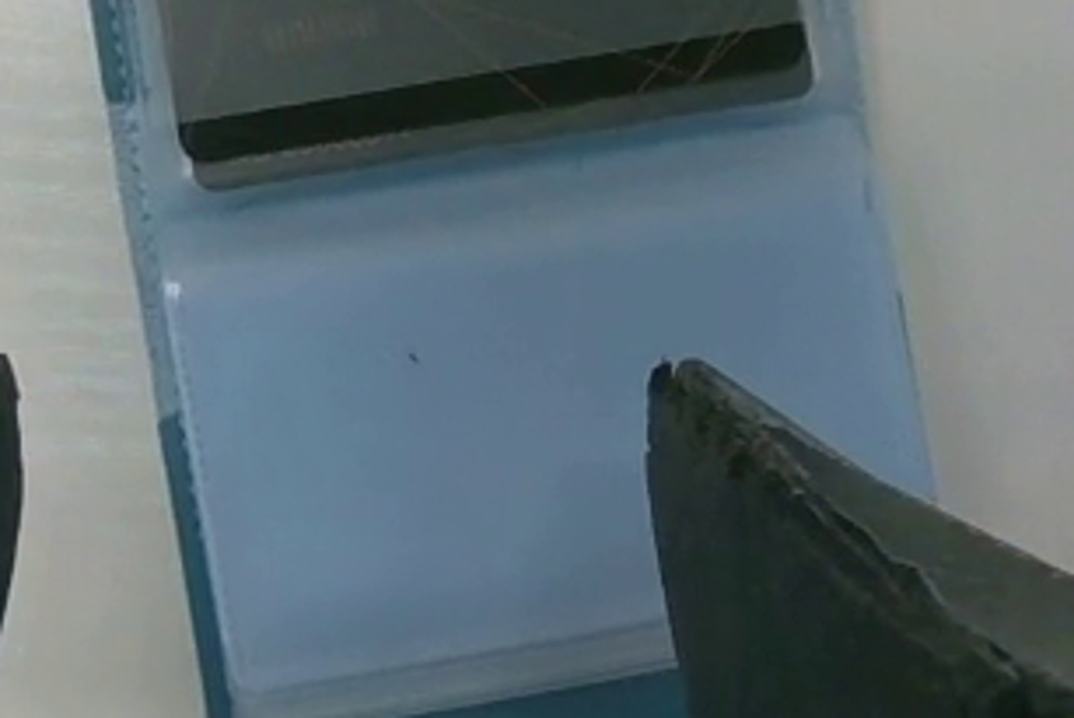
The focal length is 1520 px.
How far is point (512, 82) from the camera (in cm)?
20.0
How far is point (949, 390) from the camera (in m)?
0.214
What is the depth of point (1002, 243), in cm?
21.5
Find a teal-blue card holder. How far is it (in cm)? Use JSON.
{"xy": [463, 183], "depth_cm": 19.9}
